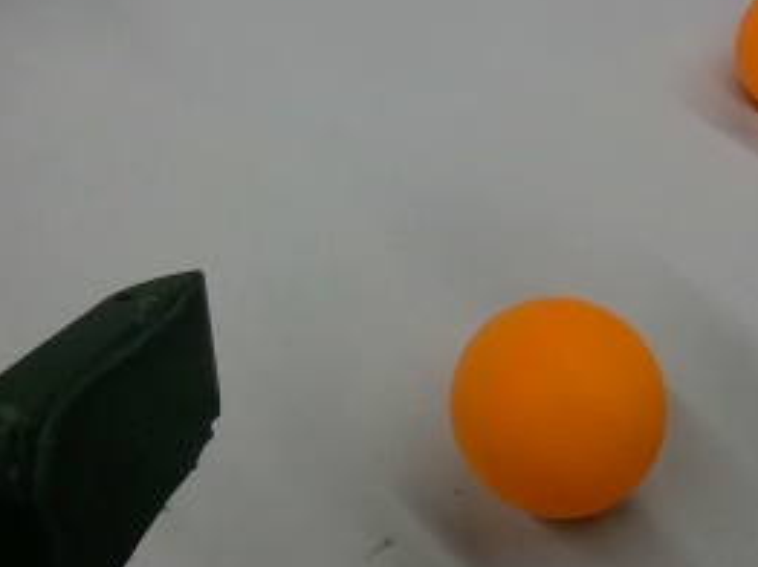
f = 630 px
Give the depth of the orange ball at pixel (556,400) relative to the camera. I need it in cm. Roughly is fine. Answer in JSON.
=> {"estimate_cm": 10}
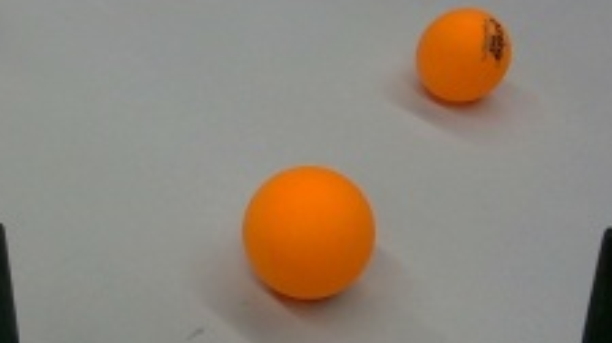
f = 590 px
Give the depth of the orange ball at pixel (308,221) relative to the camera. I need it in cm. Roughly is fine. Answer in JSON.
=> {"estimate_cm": 16}
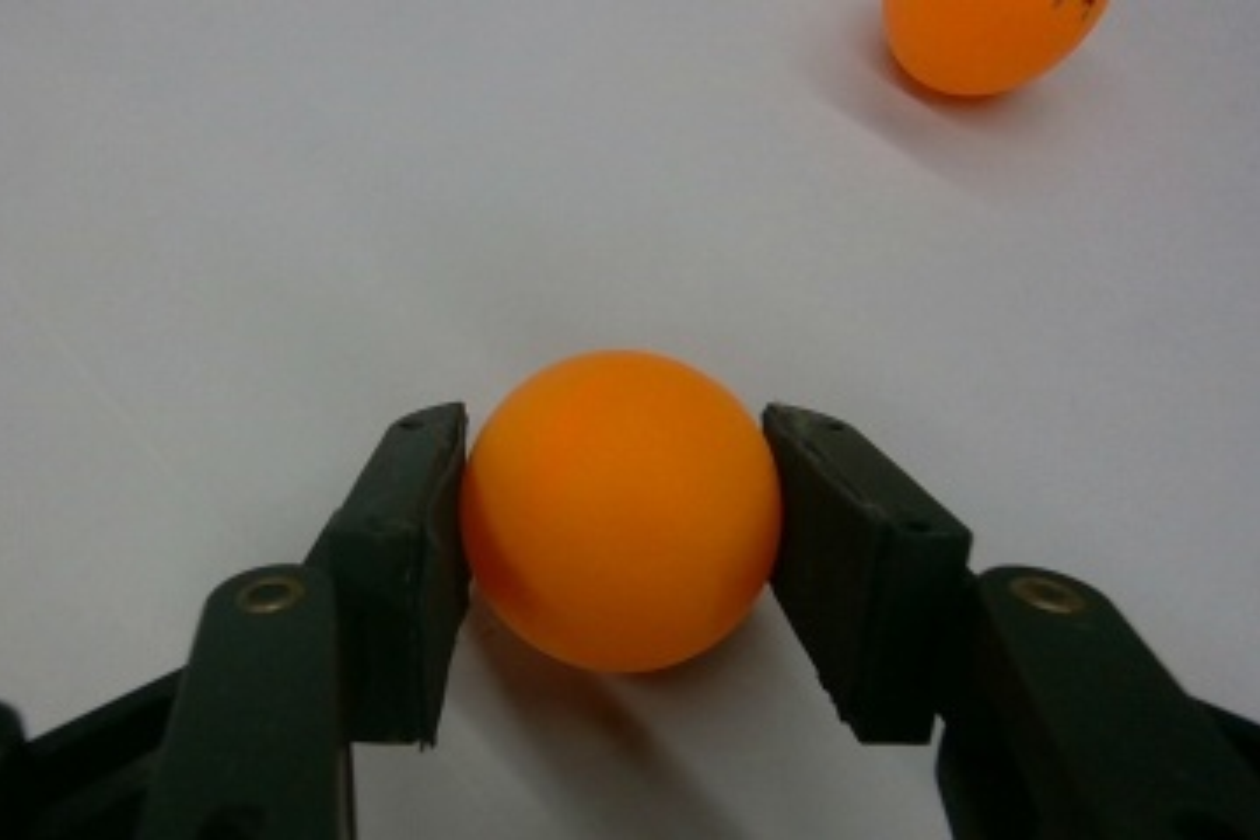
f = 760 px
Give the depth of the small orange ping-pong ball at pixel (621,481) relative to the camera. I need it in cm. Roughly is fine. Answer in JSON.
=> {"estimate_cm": 7}
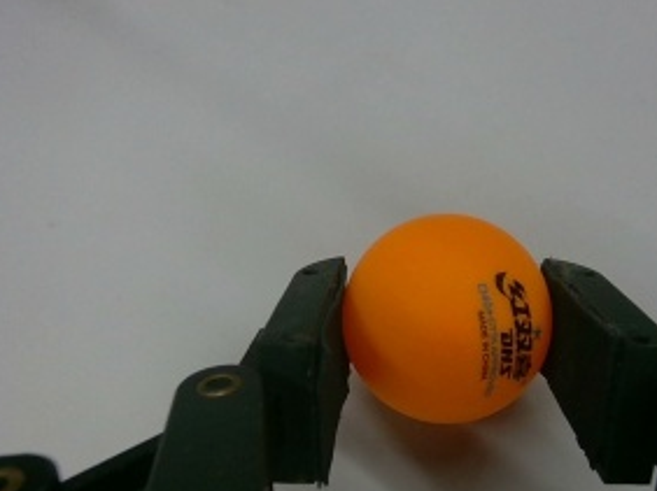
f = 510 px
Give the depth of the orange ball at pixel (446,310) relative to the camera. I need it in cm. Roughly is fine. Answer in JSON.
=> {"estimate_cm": 7}
